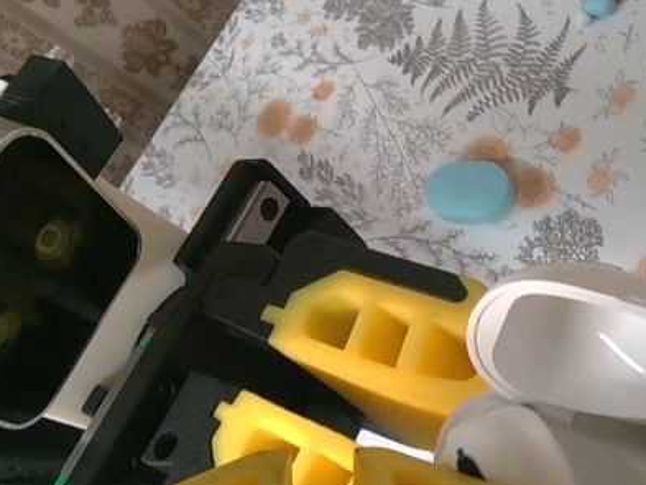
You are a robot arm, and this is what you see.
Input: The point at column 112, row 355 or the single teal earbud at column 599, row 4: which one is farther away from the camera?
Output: the single teal earbud at column 599, row 4
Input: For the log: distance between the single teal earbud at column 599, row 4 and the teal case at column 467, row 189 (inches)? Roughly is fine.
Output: That's roughly 6 inches.
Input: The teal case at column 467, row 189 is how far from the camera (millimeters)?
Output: Roughly 432 millimeters.
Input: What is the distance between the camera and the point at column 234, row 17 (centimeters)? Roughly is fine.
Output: It's about 67 centimeters away.
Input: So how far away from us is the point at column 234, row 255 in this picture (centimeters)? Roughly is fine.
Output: Looks like 14 centimeters.
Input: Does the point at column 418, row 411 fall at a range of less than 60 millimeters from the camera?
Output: no
